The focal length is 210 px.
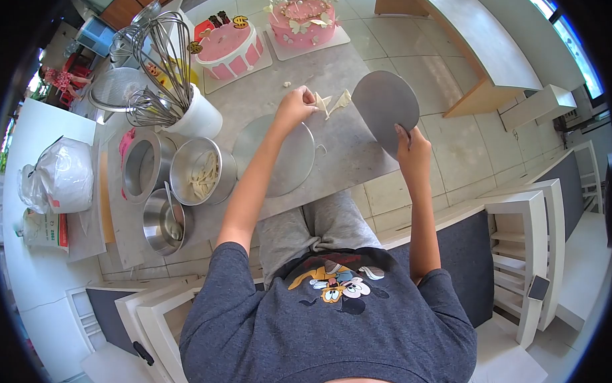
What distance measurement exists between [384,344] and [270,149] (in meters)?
0.32

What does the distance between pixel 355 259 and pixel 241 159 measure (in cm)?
33.3

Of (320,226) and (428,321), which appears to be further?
(320,226)

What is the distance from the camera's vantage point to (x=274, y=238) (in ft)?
1.49

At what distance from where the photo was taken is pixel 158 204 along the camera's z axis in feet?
1.42

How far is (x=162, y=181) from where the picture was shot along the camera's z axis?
41.3cm

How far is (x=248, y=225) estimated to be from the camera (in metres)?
0.34

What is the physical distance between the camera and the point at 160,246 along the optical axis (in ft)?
1.32

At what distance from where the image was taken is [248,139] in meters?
0.46

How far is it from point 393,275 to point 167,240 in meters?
0.53

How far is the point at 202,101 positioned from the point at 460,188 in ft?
3.62

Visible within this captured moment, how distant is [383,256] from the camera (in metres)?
0.35

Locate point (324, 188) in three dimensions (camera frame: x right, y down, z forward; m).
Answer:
(0.039, -0.007, 0.430)

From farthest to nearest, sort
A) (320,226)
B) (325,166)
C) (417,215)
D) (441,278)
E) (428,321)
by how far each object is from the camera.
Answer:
(320,226), (325,166), (417,215), (441,278), (428,321)

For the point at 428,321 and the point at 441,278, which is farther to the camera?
the point at 441,278

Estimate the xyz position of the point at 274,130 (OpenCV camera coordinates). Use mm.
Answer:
(-55, -106, 339)

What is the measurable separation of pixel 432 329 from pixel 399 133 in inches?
11.86

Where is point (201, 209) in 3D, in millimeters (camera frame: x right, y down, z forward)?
(-258, 42, 457)

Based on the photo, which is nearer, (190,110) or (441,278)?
(441,278)

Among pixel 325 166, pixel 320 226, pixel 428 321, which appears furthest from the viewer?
pixel 320 226

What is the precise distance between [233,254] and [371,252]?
0.872ft

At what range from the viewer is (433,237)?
31.9 centimetres

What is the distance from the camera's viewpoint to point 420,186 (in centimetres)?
29.8
